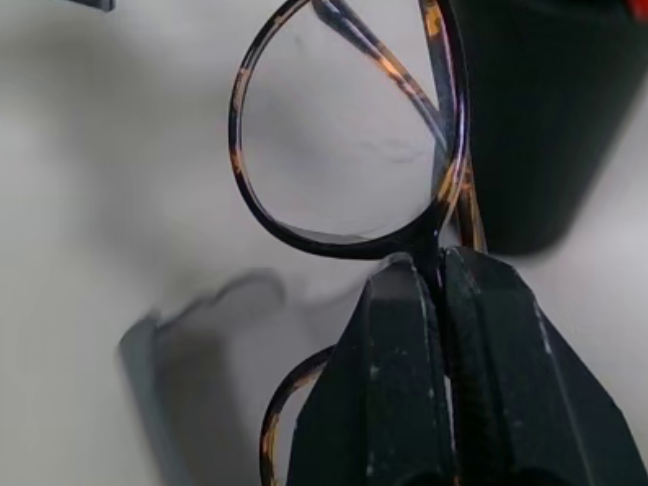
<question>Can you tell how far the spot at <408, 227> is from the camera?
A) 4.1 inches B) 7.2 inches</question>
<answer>A</answer>
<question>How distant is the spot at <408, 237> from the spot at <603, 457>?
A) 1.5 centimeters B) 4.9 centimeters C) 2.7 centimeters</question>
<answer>B</answer>
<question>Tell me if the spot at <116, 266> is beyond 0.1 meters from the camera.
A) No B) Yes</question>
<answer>B</answer>
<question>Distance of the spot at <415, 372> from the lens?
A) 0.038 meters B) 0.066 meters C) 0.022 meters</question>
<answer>B</answer>
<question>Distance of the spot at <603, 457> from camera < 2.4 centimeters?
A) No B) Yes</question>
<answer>A</answer>
